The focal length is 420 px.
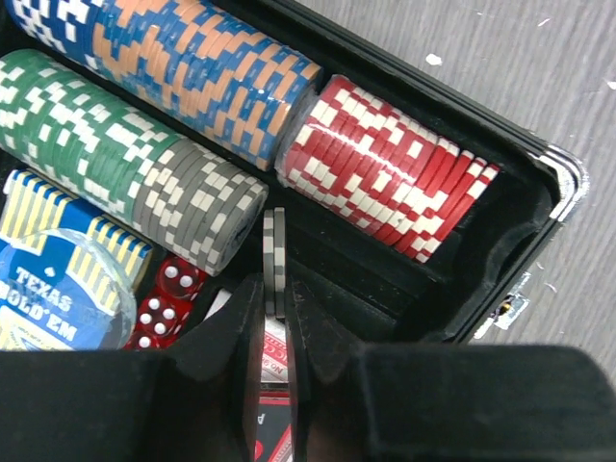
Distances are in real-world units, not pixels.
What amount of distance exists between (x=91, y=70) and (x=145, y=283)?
83mm

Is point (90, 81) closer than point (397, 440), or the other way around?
point (397, 440)

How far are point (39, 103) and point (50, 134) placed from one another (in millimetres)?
11

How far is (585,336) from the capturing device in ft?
0.585

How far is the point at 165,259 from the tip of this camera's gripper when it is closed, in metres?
0.048

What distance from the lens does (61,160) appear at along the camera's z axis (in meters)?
0.137

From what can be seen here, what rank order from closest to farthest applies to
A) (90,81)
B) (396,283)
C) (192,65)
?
(192,65) < (90,81) < (396,283)

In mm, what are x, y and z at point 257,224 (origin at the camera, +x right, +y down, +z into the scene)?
(-20, -2, 164)

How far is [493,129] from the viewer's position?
13.0 cm

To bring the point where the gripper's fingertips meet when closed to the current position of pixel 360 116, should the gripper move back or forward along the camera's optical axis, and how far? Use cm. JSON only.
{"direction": "back", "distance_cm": 2.4}

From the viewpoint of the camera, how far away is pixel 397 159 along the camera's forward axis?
124 mm

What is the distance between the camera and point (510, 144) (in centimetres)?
13.1

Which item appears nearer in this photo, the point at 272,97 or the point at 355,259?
the point at 272,97

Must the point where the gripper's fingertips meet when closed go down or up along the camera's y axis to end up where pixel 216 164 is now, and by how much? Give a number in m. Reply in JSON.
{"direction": "up", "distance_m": 0.042}

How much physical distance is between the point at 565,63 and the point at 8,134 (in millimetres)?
199

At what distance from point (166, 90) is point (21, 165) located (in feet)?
0.273

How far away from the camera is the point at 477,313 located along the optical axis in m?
0.144

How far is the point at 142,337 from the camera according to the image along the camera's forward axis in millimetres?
175

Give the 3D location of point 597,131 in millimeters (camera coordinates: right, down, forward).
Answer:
(105, -36, 158)

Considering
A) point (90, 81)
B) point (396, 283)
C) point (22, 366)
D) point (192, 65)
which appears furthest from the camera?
point (396, 283)

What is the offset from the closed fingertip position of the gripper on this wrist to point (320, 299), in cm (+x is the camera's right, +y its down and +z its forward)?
(1.8, 1.0, 2.5)

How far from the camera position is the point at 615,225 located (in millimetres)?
166

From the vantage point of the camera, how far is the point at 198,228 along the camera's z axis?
136mm

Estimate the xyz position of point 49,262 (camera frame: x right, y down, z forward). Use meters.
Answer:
(-0.107, 0.013, 0.164)

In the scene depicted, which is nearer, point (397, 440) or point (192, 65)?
point (397, 440)

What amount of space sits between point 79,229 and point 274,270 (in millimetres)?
87

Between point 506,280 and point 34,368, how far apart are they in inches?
5.51
